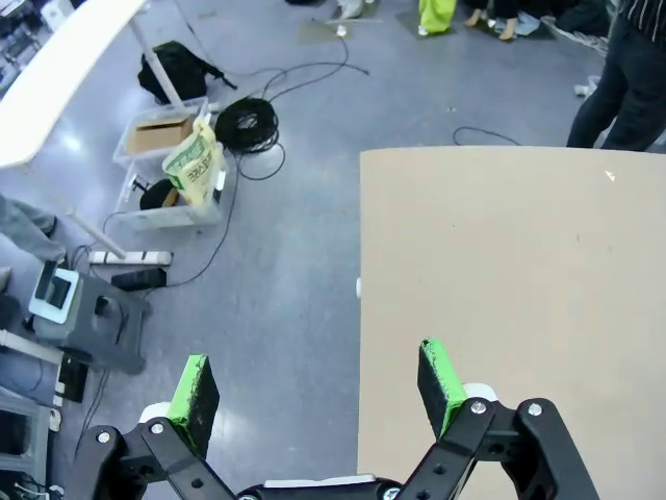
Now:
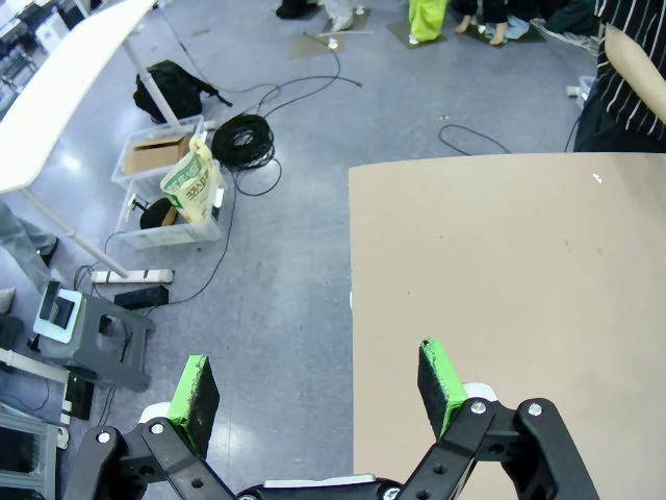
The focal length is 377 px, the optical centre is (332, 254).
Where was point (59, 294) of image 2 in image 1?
[56, 273]
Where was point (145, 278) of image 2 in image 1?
[143, 260]
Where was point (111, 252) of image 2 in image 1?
[110, 233]
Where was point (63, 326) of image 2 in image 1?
[59, 306]
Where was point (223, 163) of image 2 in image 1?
[226, 145]
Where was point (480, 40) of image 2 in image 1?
[489, 34]
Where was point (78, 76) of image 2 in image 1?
[83, 53]
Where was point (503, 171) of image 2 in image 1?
[517, 163]
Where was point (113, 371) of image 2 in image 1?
[108, 353]
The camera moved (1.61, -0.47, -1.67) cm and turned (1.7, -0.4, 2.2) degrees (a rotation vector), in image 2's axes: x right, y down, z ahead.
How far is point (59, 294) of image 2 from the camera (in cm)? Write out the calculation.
In image 1: (56, 273)
Lens distortion: too large to triangulate
Depth ≈ 128.7 cm
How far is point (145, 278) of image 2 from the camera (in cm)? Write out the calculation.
In image 1: (143, 260)
Lens distortion: too large to triangulate
Depth ≈ 170.4 cm
